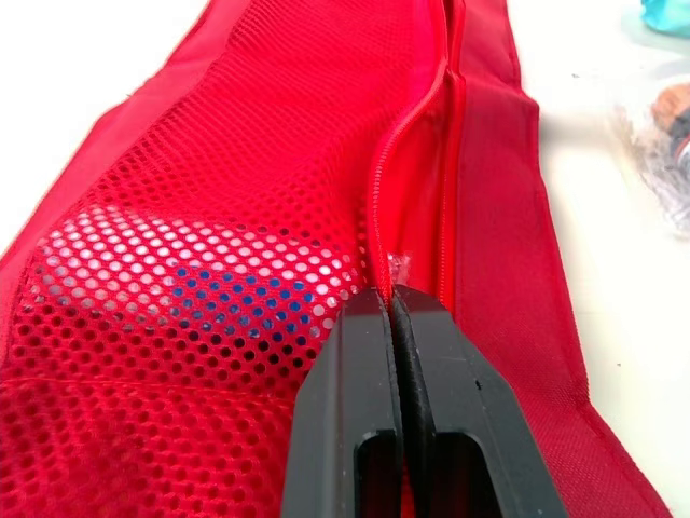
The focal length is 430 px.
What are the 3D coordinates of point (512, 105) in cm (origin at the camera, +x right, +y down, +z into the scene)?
(7.1, -6.7, 18.4)

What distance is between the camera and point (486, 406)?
60 millimetres

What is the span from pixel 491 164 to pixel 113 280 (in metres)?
0.131

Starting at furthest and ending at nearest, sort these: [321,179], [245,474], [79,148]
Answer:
1. [79,148]
2. [321,179]
3. [245,474]

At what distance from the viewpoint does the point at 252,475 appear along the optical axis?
81 millimetres

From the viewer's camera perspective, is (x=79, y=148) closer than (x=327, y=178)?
No

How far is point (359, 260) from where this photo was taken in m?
0.108

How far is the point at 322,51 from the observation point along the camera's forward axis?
0.172m

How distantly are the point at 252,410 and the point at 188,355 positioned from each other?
18 mm

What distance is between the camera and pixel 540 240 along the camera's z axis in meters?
0.145

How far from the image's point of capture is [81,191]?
126mm

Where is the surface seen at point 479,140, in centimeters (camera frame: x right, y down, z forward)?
(5.1, -4.6, 16.6)

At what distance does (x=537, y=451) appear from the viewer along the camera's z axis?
2.21 inches

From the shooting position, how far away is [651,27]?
242 mm

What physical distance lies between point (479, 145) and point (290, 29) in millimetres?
93

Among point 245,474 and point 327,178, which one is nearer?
point 245,474

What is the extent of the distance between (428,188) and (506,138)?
0.055 meters

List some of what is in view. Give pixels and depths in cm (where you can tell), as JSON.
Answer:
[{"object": "zipper", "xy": [377, 186], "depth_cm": 12.7}, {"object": "mesh", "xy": [162, 275]}]
